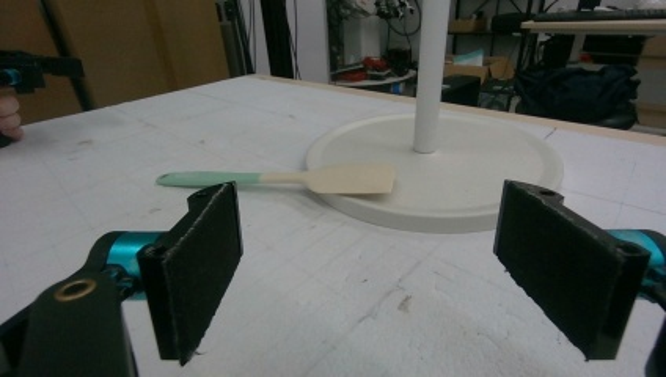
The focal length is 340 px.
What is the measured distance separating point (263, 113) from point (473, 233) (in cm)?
34.7

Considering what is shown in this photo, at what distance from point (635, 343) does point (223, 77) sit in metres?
2.177

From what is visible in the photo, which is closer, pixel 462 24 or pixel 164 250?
pixel 164 250

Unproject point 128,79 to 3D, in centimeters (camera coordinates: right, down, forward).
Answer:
(-101.4, -54.8, 168.5)

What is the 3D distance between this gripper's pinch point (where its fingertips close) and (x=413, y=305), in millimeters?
73

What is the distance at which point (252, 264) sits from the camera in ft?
0.642

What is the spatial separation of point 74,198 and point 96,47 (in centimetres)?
167.2

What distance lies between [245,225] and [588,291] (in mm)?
196

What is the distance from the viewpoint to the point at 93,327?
4.9 cm

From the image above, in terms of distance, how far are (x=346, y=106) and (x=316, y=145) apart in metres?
0.172

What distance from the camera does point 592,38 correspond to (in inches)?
69.84

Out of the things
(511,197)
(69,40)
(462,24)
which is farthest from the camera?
(462,24)

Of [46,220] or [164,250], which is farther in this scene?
[46,220]

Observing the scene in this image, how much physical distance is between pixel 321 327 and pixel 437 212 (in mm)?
102

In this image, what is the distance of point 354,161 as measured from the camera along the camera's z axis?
11.13 inches

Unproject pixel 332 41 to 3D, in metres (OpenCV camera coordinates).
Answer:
(0.004, -1.275, 2.933)

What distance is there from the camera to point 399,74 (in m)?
2.889

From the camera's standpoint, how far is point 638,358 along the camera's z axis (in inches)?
5.00

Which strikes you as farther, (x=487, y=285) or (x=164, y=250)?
(x=487, y=285)

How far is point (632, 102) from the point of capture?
91.9cm

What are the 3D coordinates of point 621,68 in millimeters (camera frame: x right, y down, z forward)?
(768, -321, 898)

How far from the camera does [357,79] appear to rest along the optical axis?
2.873 metres

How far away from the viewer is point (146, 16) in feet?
5.437

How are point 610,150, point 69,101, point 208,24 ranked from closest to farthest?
point 610,150 < point 69,101 < point 208,24

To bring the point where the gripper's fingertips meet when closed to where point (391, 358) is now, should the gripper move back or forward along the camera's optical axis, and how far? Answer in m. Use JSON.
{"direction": "forward", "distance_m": 0.025}

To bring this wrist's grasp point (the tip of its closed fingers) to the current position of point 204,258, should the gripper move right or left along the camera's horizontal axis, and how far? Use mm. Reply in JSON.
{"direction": "left", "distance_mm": 38}

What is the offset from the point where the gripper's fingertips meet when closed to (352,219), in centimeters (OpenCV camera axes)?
(0.5, 1.2, 11.8)
